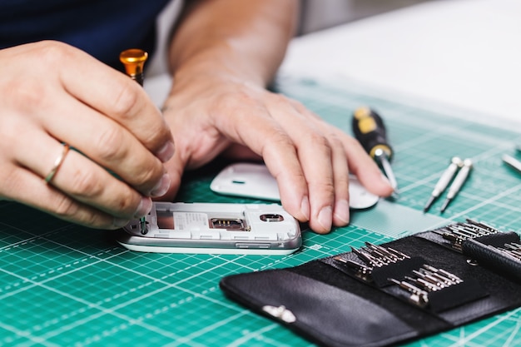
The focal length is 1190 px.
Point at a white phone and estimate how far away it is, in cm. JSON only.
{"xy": [213, 229], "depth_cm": 70.2}
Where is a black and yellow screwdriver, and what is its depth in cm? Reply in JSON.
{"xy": [374, 140], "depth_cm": 86.1}
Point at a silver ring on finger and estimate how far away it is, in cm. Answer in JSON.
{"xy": [57, 163], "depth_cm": 62.4}
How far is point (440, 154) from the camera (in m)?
0.88
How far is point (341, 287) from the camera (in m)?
0.64
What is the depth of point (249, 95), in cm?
80.7
